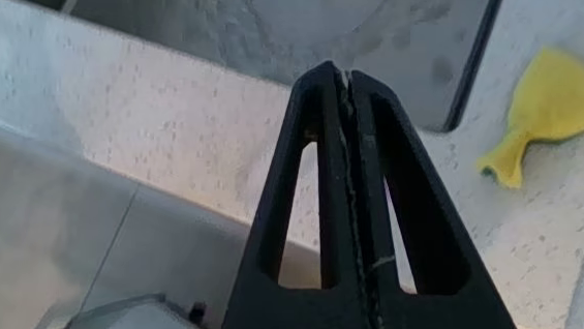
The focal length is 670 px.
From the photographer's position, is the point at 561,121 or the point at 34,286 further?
the point at 34,286

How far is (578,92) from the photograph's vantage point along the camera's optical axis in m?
0.453

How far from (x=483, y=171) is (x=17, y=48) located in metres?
0.372

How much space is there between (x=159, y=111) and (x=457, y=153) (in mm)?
217

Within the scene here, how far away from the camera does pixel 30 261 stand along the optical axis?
1.357 m

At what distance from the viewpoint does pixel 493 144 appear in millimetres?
458

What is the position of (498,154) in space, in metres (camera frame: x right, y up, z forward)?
(0.138, 0.007, 0.449)

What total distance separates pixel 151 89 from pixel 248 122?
0.083 m

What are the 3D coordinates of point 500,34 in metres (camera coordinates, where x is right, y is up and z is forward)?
(0.151, 0.094, 0.480)

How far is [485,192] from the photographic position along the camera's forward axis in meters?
0.447

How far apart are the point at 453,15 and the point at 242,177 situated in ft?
1.138

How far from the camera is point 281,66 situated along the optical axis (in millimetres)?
713

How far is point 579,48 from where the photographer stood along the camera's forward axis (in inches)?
18.39

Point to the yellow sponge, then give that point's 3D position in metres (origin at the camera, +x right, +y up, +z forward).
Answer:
(548, 112), at (0.173, 0.036, 0.452)

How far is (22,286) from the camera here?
133.7 cm

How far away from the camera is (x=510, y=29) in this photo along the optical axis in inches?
18.90
